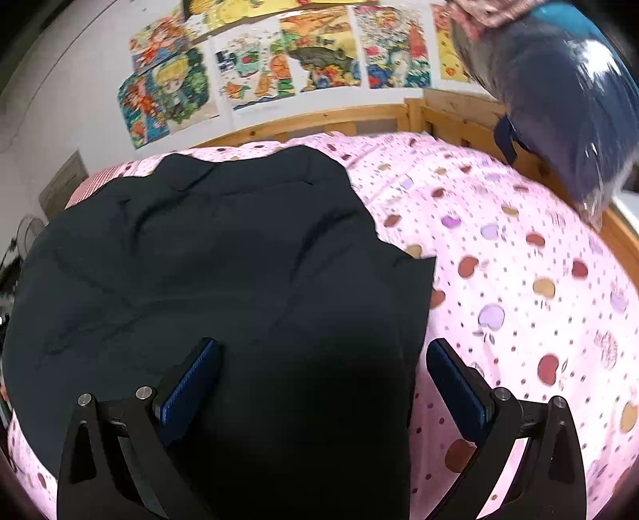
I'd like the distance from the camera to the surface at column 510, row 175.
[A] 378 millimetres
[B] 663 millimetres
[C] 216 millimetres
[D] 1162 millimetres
C

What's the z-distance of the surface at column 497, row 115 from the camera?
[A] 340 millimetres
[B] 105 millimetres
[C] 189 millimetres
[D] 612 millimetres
A

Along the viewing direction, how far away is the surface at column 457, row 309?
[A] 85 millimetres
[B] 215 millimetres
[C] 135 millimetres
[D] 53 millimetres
C

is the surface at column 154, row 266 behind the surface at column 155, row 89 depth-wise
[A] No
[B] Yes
A

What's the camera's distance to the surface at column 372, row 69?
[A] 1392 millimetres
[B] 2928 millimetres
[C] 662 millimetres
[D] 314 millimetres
C

